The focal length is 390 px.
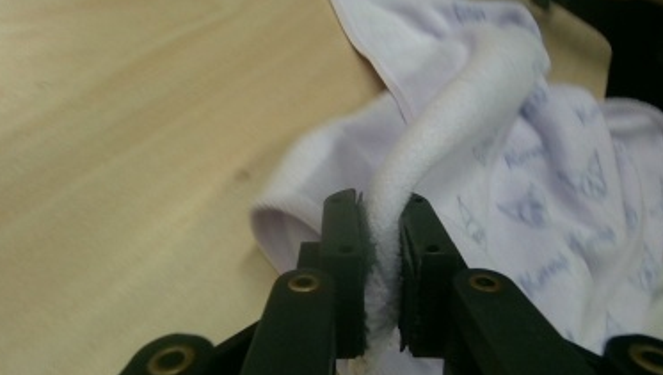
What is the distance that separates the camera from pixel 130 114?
6.13 inches

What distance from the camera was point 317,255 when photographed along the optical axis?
8.4cm

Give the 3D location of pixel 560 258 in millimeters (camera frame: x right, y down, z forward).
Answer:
(97, 30, 160)

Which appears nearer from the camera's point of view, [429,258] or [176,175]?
[429,258]

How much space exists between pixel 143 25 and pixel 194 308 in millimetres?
140

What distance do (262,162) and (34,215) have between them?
80mm

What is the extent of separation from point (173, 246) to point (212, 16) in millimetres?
134

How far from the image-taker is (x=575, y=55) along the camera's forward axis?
0.343 meters

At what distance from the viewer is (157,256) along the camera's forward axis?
12.8cm

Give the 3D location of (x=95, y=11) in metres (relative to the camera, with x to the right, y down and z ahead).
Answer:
(-0.110, -0.082, 0.181)

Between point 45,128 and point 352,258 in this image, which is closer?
point 352,258

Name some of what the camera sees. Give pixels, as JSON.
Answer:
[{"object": "towel", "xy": [455, 125]}]

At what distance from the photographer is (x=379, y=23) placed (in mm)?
239

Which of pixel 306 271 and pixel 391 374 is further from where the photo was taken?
pixel 391 374

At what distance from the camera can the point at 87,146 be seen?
14.2 centimetres

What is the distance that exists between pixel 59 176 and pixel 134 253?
39 millimetres

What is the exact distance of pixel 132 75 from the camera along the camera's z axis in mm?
167

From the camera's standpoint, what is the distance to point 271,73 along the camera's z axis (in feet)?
0.646
